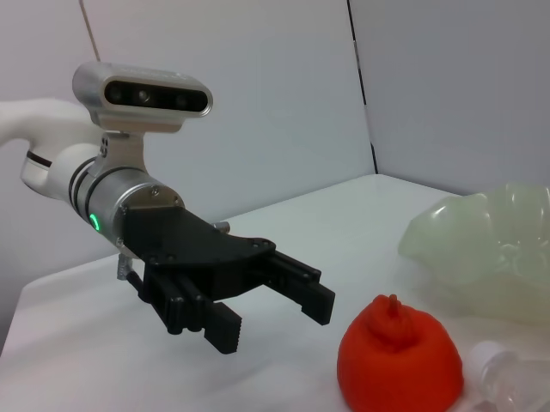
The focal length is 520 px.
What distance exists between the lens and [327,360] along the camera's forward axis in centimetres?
42.1

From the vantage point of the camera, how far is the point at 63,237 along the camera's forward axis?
78.1 cm

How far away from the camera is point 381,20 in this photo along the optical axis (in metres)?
0.779

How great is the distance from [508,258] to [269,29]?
504 mm

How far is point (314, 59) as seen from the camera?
2.775 ft

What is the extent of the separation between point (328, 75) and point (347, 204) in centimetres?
22.5

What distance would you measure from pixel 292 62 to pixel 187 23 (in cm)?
17.3

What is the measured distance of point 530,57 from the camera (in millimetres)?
556

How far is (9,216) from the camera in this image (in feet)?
2.462

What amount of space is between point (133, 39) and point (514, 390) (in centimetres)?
66.6

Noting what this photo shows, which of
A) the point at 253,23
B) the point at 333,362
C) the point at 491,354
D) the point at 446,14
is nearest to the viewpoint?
the point at 491,354

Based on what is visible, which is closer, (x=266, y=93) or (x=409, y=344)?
(x=409, y=344)

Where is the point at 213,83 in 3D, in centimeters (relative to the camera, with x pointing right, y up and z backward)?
(-10.3, 19.0, -80.1)

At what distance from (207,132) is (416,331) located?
55.6 cm

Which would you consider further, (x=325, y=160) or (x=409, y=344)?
(x=325, y=160)

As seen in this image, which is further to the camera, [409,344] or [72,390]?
[72,390]

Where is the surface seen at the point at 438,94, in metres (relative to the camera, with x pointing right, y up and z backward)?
(0.215, 0.153, -0.712)

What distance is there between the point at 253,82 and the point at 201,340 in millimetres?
460

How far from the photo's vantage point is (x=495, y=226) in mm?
531

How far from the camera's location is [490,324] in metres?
0.421

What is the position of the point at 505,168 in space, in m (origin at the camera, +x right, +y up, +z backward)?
(0.274, 0.047, -0.639)

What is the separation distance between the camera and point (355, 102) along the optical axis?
887 mm

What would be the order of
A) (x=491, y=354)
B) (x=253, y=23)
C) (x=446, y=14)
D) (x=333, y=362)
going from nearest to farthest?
(x=491, y=354) → (x=333, y=362) → (x=446, y=14) → (x=253, y=23)
